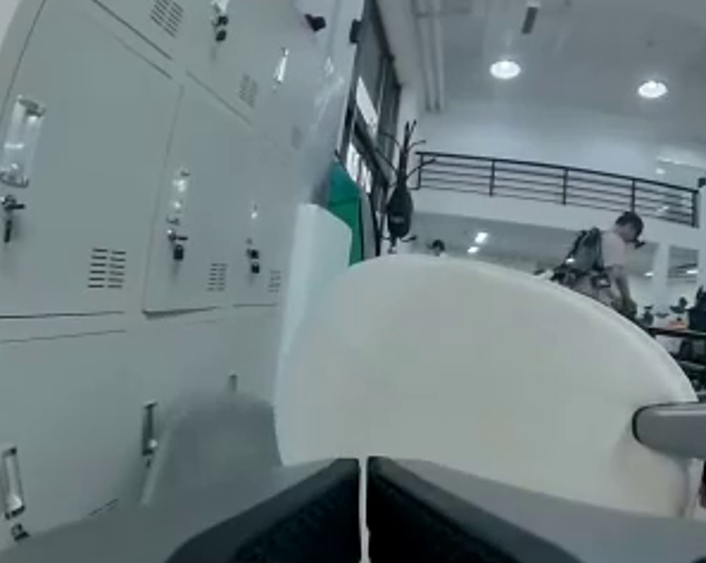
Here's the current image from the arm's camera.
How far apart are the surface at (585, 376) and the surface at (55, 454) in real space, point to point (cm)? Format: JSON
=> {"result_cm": 67.0}
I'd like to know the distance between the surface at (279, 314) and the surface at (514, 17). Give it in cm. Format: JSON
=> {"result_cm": 529.9}
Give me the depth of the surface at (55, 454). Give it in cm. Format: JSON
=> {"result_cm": 42.7}
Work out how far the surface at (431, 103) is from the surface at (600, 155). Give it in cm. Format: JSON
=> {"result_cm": 313.4}
